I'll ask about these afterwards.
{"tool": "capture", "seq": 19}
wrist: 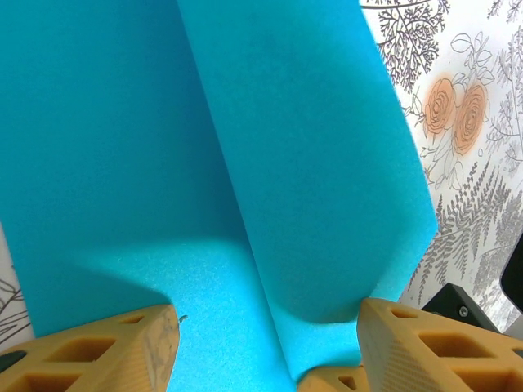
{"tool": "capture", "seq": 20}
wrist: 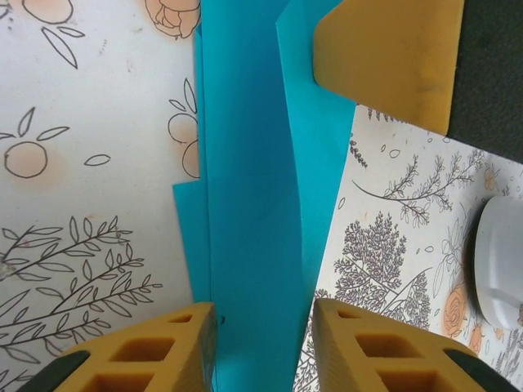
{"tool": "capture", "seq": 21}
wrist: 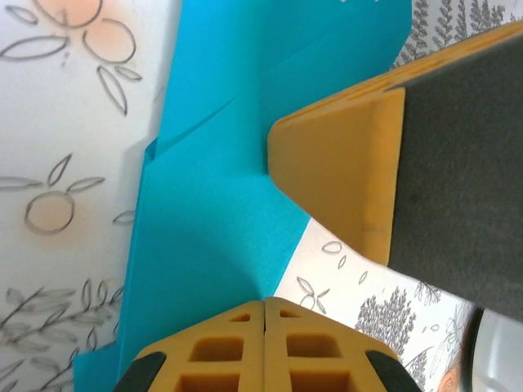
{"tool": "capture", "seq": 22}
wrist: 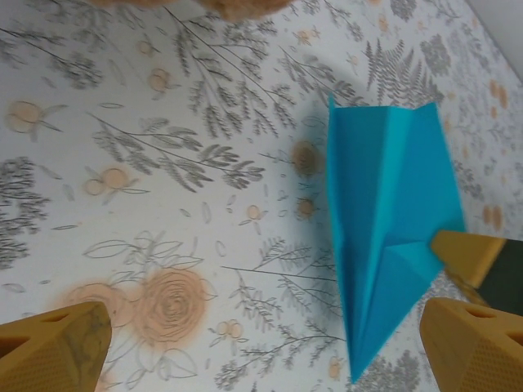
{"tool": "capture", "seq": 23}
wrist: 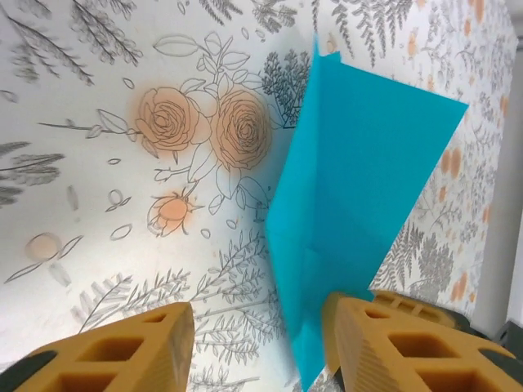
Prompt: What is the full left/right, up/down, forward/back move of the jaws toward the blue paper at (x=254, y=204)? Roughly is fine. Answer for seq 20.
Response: The blue paper at (x=254, y=204) is 0 inches to the left, 1 inch up and 1 inch forward.

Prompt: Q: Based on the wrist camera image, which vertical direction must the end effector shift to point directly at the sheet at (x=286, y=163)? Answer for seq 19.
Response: Head up to aim at the sheet at (x=286, y=163).

